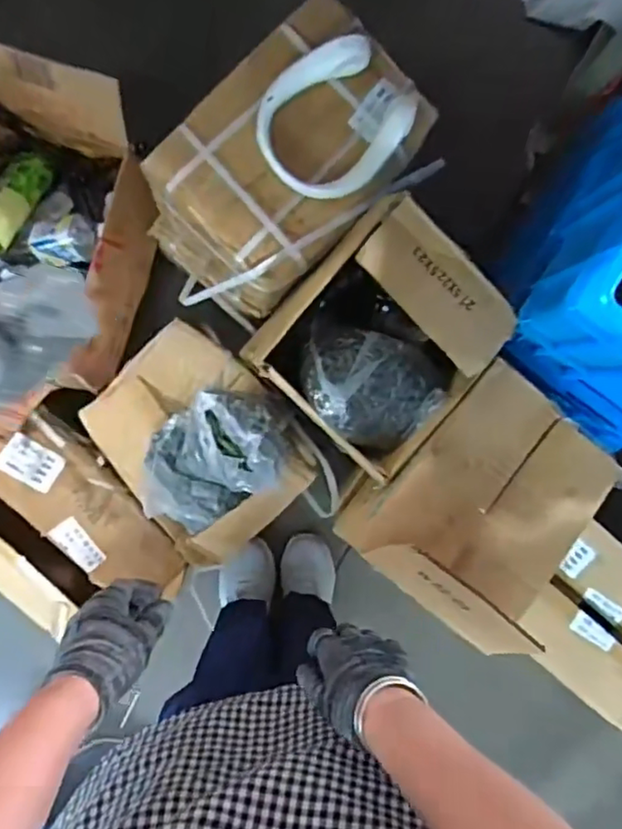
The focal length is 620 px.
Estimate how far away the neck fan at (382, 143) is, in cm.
79.1
